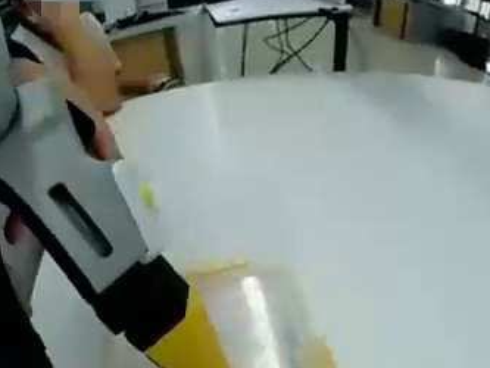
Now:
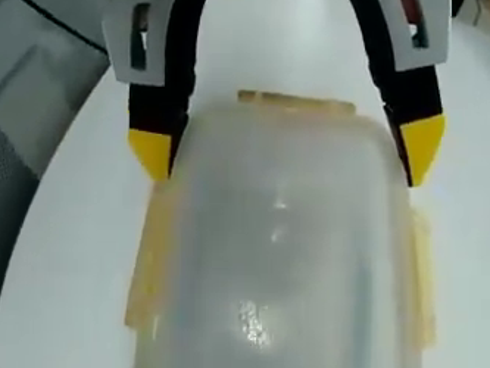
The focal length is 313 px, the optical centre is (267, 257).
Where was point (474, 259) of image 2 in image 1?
[402, 300]
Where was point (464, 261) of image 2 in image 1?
[392, 305]
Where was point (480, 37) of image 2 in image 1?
[370, 78]
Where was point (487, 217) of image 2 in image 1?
[407, 255]
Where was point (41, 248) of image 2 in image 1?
out of view
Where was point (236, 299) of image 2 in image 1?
out of view
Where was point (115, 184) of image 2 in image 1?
[83, 334]
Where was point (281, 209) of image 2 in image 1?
hidden
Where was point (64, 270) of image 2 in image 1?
out of view
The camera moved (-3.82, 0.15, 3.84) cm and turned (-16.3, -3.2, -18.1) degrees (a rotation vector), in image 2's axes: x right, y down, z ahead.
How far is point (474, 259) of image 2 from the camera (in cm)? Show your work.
Same point in image 1: (402, 300)
Lens distortion: too large to triangulate
Depth by eye ~ 20.1 cm
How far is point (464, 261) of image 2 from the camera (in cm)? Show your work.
Same point in image 1: (392, 305)
Lens distortion: too large to triangulate
Depth by eye ~ 20.0 cm
